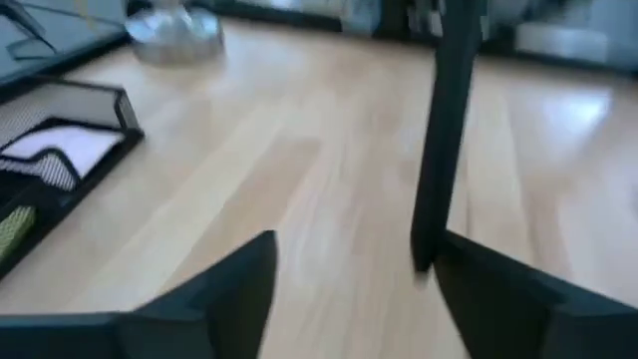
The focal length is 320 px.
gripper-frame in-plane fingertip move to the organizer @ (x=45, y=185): Left 20.5cm and down 2.3cm.
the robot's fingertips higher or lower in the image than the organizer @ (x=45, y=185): Lower.
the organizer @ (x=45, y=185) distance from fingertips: 23.6cm.
